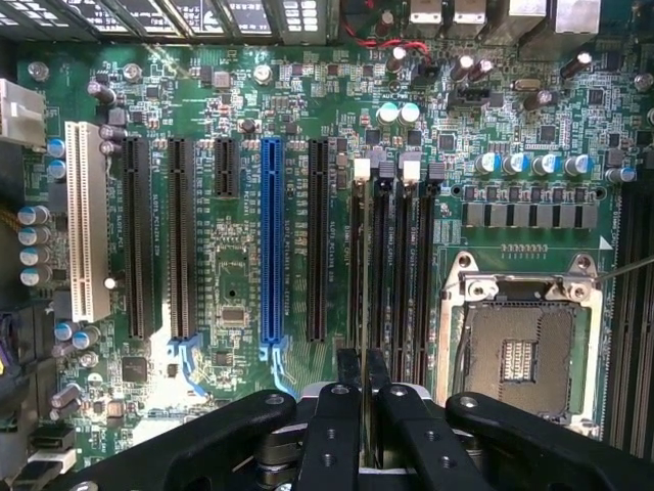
* **CPU socket visible:** yes
* **3D distance between the spot at 617,60 and the spot at 175,193:** 0.203 metres
* **farther from camera (the memory sockets seen at 396,265 vs the spot at 409,447):** the memory sockets seen at 396,265
* **the motherboard seen at 153,102 z-depth:** 0.177 metres
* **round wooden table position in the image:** not in frame
* **the spot at 218,414–the spot at 16,73 distance:** 0.179 metres
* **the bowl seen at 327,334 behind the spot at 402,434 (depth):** not in this picture
